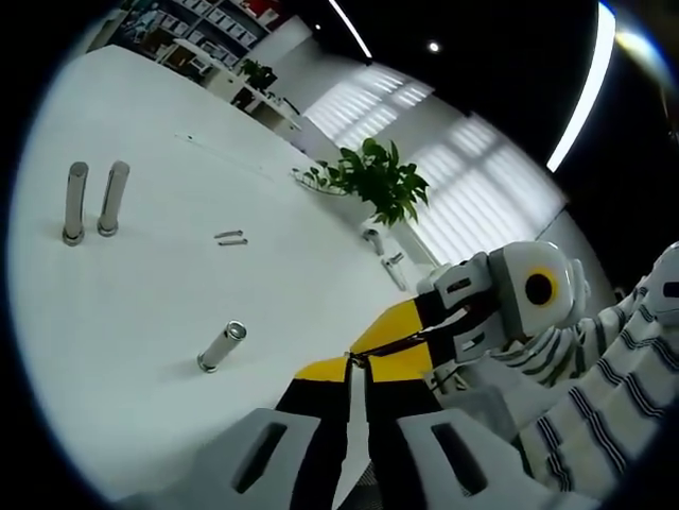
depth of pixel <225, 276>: 22 centimetres.
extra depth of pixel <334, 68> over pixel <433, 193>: 108 centimetres.
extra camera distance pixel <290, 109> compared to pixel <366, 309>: 264 centimetres.
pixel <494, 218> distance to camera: 214 centimetres.
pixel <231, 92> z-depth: 182 centimetres.
